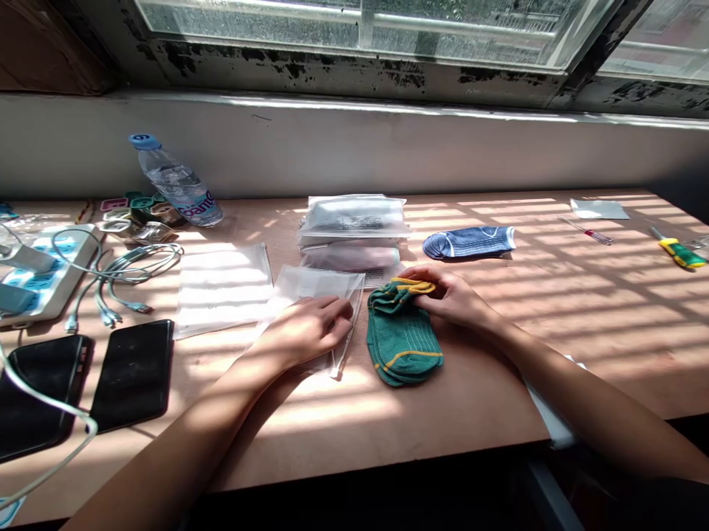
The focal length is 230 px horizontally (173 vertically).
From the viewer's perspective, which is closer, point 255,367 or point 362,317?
point 255,367

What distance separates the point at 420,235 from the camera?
0.48m

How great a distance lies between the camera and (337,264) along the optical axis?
397 millimetres

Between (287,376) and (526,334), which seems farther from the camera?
(287,376)

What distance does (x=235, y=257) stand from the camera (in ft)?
1.44

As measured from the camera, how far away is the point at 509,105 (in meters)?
0.46

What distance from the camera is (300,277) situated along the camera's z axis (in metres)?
0.39

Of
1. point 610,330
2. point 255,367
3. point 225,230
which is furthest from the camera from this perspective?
point 225,230

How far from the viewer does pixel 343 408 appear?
0.28 metres

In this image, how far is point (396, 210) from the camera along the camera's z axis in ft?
1.35

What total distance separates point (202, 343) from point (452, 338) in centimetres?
35.8

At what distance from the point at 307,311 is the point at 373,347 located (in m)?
0.12

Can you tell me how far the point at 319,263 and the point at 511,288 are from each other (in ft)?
1.12

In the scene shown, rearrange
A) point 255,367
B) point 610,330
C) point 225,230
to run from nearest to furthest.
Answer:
point 255,367 → point 610,330 → point 225,230

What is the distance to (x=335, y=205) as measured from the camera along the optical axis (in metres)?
0.42

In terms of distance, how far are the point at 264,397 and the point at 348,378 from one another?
4.20 inches

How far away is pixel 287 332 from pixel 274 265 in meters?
0.20

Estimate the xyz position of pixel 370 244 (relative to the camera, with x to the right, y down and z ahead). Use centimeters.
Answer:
(3.1, -5.2, 41.8)

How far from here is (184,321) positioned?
35.9cm

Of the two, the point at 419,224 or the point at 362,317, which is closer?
the point at 362,317

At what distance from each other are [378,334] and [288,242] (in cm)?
29.0

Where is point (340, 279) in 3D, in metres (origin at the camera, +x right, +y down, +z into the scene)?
(-0.022, 0.031, 0.383)

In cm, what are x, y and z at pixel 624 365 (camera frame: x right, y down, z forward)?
(39.1, 19.1, 30.8)
